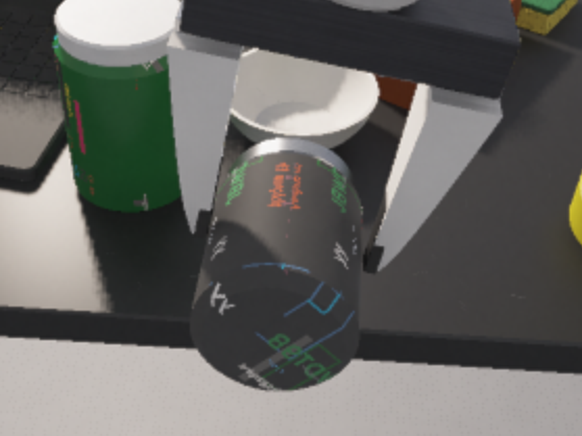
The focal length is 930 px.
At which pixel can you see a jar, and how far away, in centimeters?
(119, 94), 56.8 centimeters

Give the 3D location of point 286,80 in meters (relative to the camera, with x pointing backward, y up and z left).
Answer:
(-0.740, 0.108, 0.004)

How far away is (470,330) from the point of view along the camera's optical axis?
576 mm

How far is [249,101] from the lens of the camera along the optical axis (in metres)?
0.723

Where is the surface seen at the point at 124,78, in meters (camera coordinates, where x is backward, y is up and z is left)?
(-0.561, 0.084, 0.100)

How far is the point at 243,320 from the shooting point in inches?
16.01

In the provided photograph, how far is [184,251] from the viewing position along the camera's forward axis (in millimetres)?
615

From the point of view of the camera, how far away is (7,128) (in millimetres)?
684

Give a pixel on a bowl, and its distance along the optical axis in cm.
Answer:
(299, 99), 73.9 cm

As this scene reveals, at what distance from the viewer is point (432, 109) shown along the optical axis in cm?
37.9

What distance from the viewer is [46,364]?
1357 millimetres

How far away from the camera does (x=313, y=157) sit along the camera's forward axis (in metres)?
0.473
